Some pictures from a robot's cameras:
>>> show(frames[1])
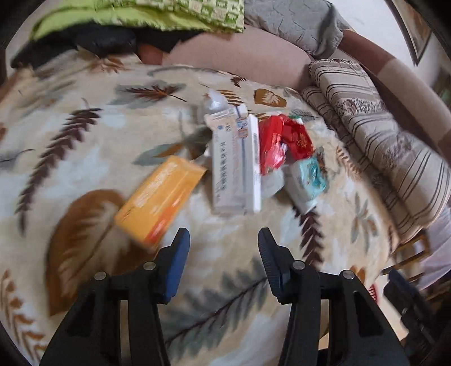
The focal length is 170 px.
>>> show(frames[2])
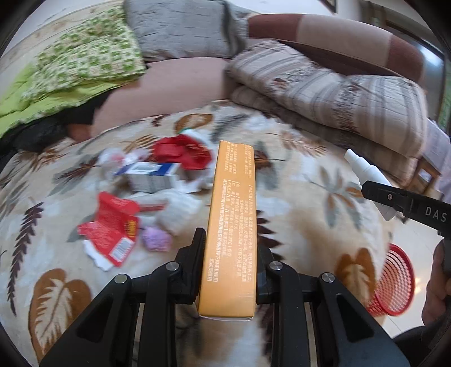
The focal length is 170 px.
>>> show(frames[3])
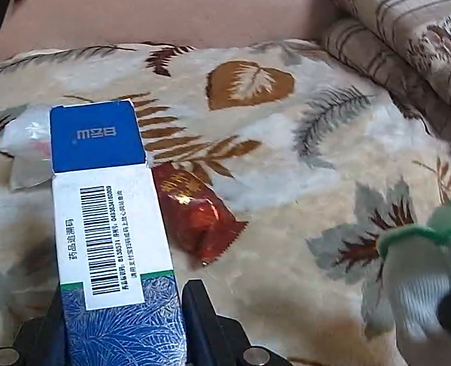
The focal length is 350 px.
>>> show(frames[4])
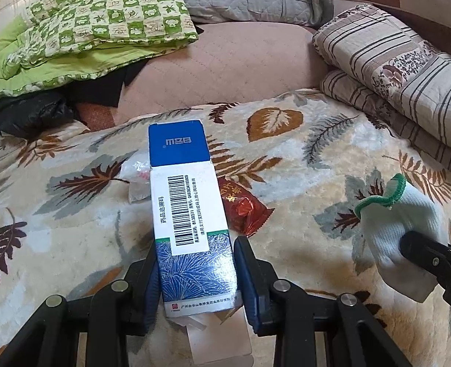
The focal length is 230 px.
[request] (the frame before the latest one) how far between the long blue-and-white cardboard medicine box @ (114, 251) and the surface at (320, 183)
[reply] 22.8 cm
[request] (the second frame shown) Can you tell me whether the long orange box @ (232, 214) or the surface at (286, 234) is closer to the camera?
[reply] Closer: the long orange box @ (232, 214)
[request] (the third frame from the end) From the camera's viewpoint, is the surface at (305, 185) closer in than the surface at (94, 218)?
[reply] nope
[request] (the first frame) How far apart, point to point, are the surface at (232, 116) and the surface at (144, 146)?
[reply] Close to 12.3 cm.
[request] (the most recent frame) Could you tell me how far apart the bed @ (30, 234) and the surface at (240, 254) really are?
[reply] They're about 26.4 cm apart.
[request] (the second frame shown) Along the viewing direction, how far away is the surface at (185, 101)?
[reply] 58.0 cm from the camera.
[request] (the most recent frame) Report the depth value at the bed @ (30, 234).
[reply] Roughly 19.5 cm.
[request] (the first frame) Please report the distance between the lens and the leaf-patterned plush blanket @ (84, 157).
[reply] Close to 16.7 cm.
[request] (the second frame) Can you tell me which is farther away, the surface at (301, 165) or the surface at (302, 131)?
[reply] The surface at (302, 131).
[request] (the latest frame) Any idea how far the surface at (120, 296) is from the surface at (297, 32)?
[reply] Straight line: 75.1 cm.
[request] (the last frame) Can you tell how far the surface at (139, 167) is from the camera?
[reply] I'd estimate 21.1 cm.
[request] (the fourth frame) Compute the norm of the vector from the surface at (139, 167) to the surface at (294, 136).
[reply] ~26.5 cm
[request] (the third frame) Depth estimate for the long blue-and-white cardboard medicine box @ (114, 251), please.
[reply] The depth is 9.9 cm.
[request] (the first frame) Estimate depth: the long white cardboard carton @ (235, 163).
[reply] 18.5 cm.
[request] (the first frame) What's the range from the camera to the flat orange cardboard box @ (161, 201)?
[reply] Approximately 15.5 cm.
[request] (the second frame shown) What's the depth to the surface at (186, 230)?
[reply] About 20.7 cm.
